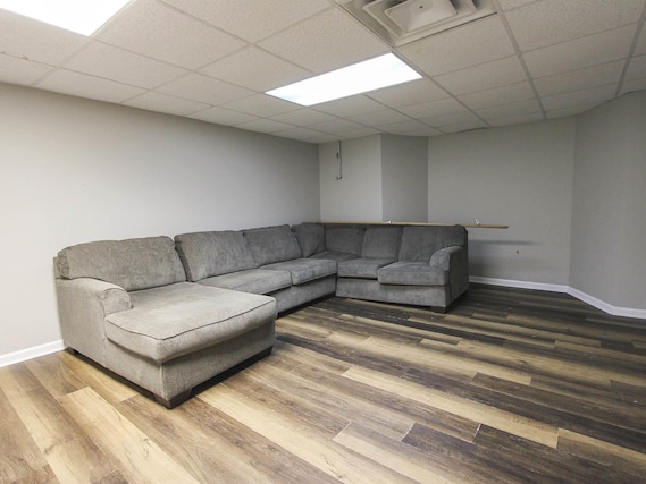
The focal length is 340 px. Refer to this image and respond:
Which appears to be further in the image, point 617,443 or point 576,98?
point 576,98

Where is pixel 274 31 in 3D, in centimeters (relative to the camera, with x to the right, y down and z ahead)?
(-28, -122, 196)

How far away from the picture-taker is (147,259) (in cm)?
314

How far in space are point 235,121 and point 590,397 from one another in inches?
158

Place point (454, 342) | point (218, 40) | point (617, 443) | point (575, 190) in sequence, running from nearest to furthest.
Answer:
point (617, 443)
point (218, 40)
point (454, 342)
point (575, 190)

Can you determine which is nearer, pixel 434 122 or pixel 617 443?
pixel 617 443

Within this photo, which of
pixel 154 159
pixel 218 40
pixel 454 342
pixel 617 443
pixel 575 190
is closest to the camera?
pixel 617 443

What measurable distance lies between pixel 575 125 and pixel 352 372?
13.5ft

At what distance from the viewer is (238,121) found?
13.0 ft

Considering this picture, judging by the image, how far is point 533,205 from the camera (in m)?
4.50

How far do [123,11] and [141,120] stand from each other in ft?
6.11

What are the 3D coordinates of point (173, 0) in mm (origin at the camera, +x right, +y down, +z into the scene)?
(-724, -1168, 1642)

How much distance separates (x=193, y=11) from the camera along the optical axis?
1.74 metres

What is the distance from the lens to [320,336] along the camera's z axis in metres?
3.10

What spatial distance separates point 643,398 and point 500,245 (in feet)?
9.86

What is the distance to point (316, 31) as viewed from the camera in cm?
197

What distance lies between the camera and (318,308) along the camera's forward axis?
12.9 ft

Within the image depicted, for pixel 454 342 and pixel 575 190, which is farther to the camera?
pixel 575 190

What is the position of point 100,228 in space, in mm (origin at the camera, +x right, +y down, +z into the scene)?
(-2062, -125, 3158)

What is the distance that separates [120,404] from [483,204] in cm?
481

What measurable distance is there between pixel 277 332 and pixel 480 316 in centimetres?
209

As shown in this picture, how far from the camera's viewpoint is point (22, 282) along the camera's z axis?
275 centimetres

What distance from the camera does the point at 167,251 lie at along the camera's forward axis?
3.34 m
